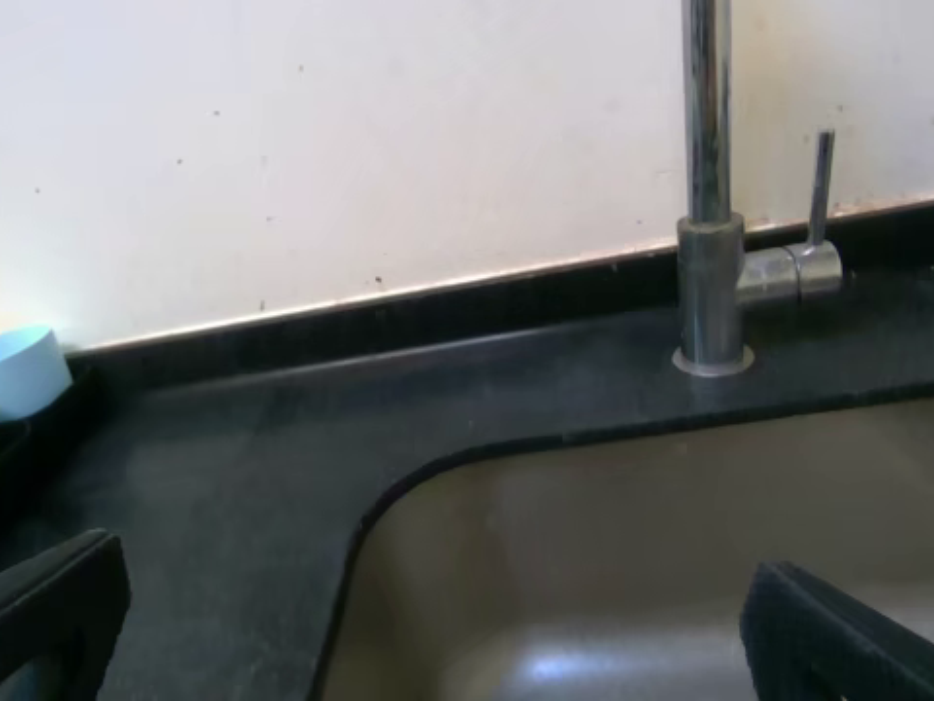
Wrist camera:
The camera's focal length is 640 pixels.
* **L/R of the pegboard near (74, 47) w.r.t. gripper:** not in view
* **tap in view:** yes
